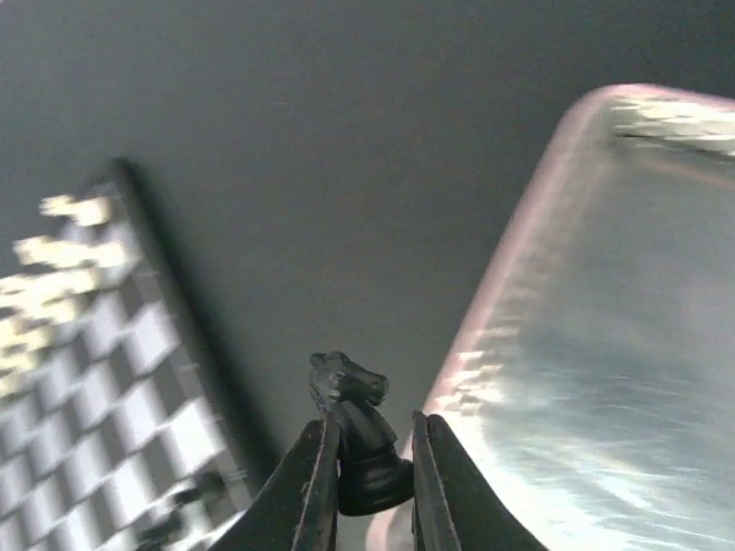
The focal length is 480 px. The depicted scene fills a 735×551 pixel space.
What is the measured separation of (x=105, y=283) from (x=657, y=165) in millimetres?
301

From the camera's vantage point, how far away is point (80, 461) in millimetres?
301

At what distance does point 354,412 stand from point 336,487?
0.067ft

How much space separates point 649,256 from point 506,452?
91 mm

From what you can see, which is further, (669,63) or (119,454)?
(119,454)

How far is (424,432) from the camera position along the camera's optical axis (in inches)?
3.19

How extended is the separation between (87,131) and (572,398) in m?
0.37

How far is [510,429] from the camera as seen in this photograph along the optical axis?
0.19 metres

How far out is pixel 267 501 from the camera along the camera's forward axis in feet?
0.20

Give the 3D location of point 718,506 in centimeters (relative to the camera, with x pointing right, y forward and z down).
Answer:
(11.3, 15.5, 7.5)

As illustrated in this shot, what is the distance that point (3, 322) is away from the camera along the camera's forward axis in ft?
1.13

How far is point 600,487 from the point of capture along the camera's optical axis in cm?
17.2

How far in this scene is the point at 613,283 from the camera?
6.86 inches

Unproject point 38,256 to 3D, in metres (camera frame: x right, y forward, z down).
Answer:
(-0.213, 0.304, -0.012)

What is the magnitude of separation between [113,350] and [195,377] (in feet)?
0.24

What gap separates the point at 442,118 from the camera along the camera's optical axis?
211 mm

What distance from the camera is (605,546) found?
169 millimetres

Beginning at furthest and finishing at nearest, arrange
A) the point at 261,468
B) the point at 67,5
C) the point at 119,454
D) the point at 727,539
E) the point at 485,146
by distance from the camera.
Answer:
1. the point at 67,5
2. the point at 119,454
3. the point at 261,468
4. the point at 485,146
5. the point at 727,539

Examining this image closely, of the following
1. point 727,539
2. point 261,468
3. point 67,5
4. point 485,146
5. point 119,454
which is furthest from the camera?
point 67,5

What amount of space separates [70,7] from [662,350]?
0.47 meters

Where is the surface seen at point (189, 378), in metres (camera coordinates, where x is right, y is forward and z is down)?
(-0.096, 0.257, 0.056)

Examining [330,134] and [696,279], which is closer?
[696,279]

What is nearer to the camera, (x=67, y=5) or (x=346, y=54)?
(x=346, y=54)
